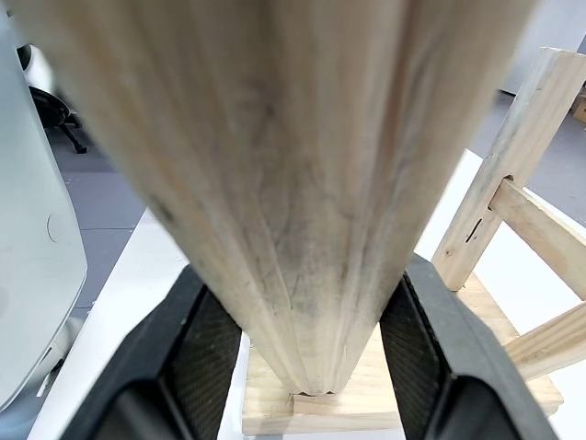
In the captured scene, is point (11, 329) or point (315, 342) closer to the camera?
point (315, 342)

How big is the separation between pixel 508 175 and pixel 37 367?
0.376 meters

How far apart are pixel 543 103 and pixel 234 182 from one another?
216mm

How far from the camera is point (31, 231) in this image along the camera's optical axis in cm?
19.0

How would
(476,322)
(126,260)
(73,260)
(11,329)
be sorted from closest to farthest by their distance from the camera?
(476,322), (11,329), (73,260), (126,260)

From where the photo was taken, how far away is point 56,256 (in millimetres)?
210

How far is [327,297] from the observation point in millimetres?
61

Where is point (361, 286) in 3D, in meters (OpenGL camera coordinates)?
(0.015, -0.015, -0.061)

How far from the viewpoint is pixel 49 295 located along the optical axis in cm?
20.1

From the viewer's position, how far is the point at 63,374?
0.717ft

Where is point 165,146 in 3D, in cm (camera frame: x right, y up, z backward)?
(-1.8, 1.1, -4.2)

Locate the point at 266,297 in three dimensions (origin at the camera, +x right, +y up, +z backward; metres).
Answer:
(-0.006, -0.017, -0.062)

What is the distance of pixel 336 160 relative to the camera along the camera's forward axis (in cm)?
4.3

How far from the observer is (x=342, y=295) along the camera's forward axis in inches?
2.41

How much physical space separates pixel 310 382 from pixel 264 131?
104mm

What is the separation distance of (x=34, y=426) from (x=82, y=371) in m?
0.042

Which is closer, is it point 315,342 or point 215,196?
point 215,196

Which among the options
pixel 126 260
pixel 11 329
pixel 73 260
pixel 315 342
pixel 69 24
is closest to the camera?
pixel 69 24

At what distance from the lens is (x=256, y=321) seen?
0.228 feet

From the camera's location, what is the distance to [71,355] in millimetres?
231

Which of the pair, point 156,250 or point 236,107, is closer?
point 236,107

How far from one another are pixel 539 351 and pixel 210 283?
0.608 feet

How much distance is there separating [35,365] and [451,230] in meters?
0.331
